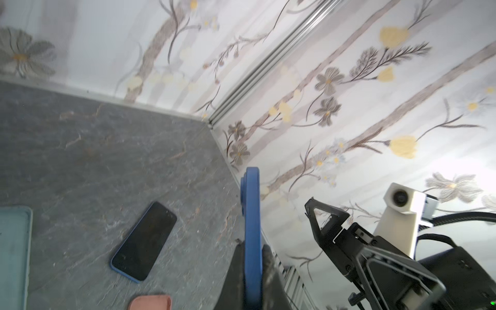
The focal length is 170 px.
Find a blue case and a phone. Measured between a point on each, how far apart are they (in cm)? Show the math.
Blue case: at (250, 181), depth ≈ 9.2 cm
Phone: at (133, 260), depth ≈ 32.5 cm
Offset in the image plane ≈ 28.5 cm
Depth offset = 32.5 - 9.2 = 23.3 cm
Straight-line distance = √(offset in the image plane² + depth offset²) = √(28.5² + 23.3²) = 36.8 cm
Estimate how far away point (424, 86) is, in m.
0.544
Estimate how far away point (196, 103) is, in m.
0.749
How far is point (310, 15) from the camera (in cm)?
67.2
